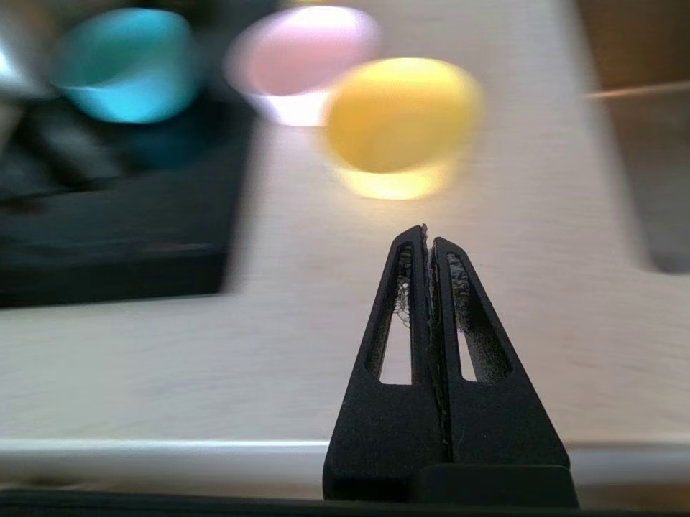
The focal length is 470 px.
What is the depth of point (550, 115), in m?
0.391
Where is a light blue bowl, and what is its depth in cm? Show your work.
Location: (101, 47)
Endpoints: (56, 62), (197, 68)
Apparent span = √((197 − 56)² + (68 − 62)²) = 141 px
Real span ≈ 14.3 cm
Depth = focal length × real span / apparent span = 470 × 14.3 / 141 = 47.7 cm
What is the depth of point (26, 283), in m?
0.405
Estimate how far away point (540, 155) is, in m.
0.373
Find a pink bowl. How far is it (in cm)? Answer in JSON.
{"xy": [306, 44], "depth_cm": 44.8}
